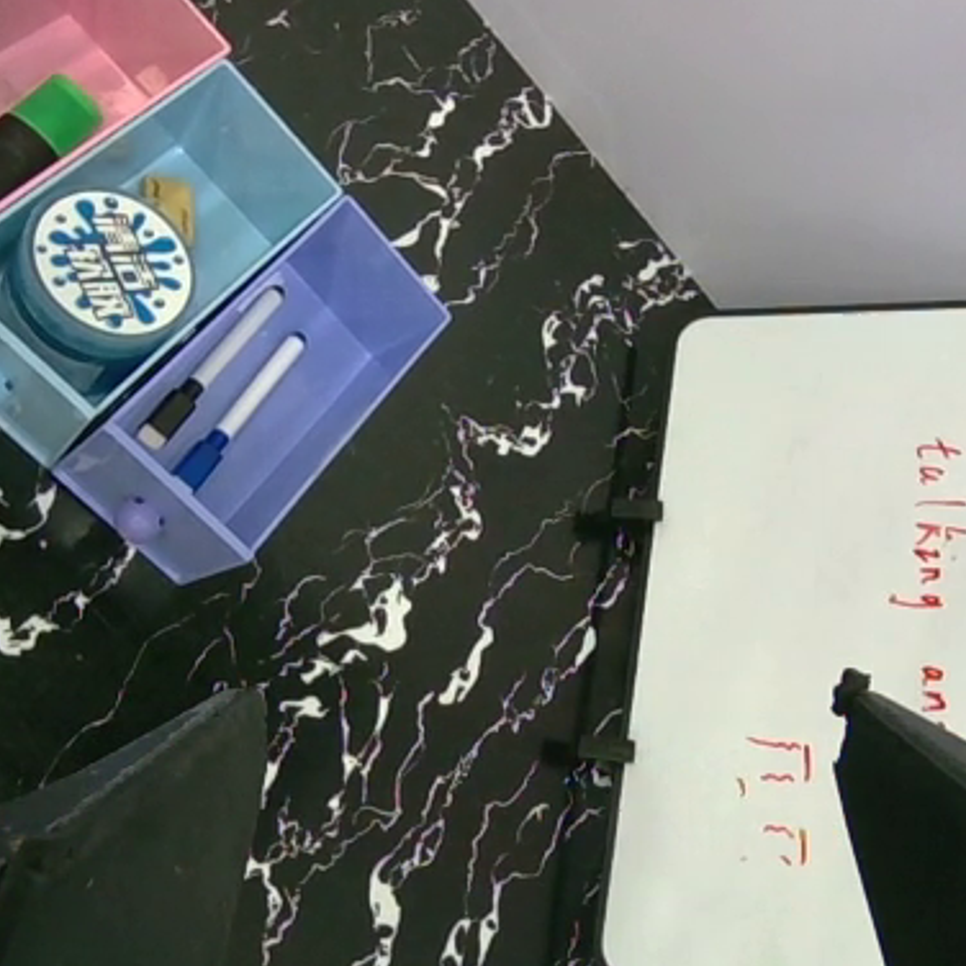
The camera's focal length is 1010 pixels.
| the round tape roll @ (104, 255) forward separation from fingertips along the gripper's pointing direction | 0.26 metres |
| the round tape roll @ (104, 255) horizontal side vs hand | left |
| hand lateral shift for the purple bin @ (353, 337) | left 0.10 metres |
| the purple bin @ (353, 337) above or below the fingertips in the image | above |
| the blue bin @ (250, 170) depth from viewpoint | 0.48 metres |
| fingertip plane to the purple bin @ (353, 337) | 0.36 metres |
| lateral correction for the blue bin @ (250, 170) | left 0.14 metres |
